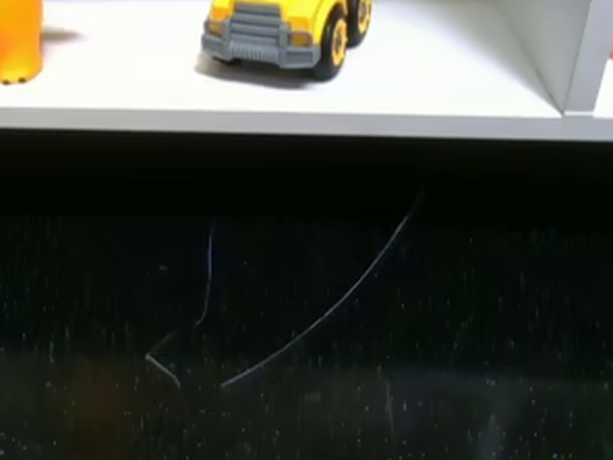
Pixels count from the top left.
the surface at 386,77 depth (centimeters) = 32.1
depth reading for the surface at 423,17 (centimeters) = 38.3
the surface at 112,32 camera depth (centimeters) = 36.6
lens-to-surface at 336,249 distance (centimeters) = 37.4
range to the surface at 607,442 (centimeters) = 28.1
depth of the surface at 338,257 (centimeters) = 36.9
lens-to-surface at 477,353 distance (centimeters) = 31.6
